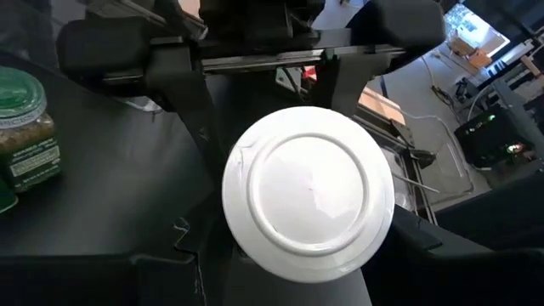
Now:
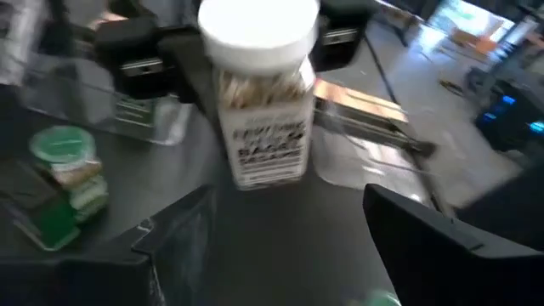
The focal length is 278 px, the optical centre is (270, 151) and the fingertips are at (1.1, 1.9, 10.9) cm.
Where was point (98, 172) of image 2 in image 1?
[49, 136]
